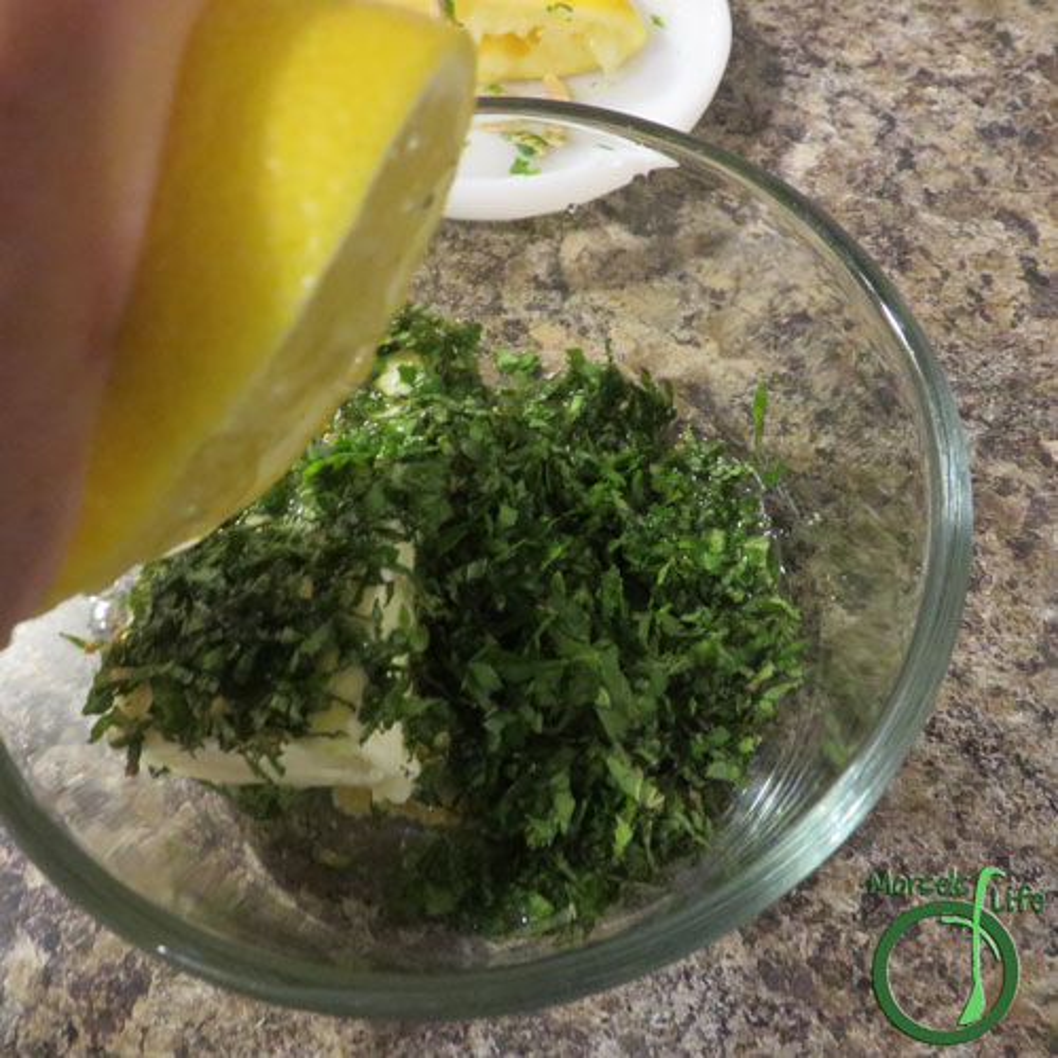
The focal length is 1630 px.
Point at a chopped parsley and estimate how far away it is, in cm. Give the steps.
Location: (506, 631)
Edge pixels: (138, 580), (798, 663)
Span in pixels = sqrt((798 - 138)^2 + (663 - 580)^2) = 665 px
True span ≈ 8.5 cm
Depth = focal length * true span / span in pixels = 1630 * 8.5 / 665 = 20.8 cm
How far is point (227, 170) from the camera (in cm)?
15.0
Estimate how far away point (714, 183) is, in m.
0.235
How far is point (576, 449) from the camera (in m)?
0.227
